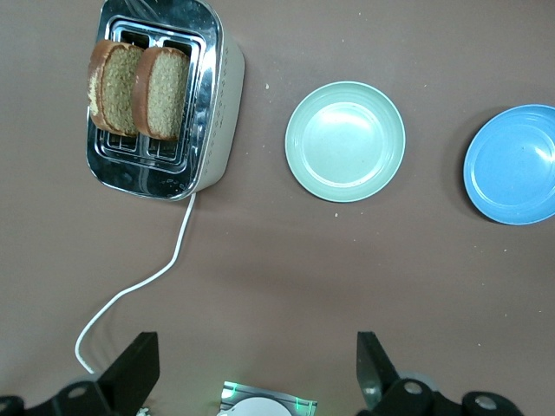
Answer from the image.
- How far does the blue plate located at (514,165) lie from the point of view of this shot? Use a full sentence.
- The range from the camera to the blue plate located at (514,165) is 22.1 in.
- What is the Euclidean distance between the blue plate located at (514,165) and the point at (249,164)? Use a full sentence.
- The vector from the blue plate located at (514,165) to the point at (249,164) has a length of 17.8 in.
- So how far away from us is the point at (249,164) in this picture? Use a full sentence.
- The point at (249,164) is at a depth of 23.5 in.
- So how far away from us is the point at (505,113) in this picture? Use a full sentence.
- The camera depth at the point at (505,113) is 21.3 in.
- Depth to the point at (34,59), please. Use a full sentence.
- Relative to the camera, the point at (34,59) sits at a depth of 22.9 in.
